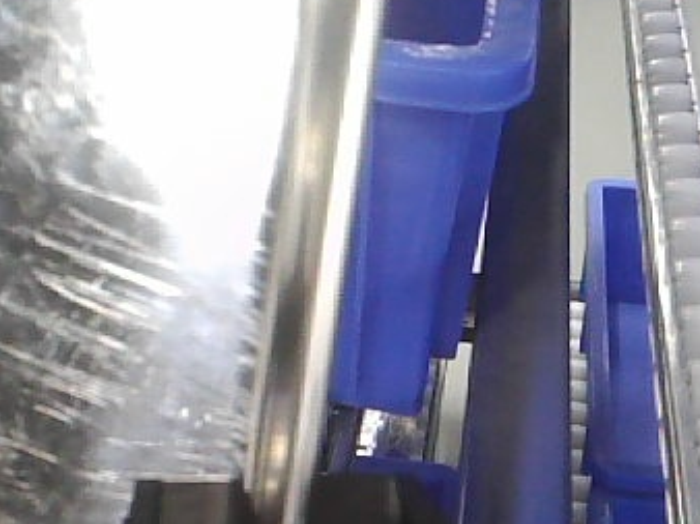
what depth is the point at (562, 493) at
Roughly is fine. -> 351 mm.
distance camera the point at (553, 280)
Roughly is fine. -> 415 mm.
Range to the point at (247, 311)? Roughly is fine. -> 154 mm.
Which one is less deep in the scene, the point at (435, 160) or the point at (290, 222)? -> The point at (290, 222).
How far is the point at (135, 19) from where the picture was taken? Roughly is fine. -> 176 mm.
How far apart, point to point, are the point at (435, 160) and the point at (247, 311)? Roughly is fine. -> 186 mm.
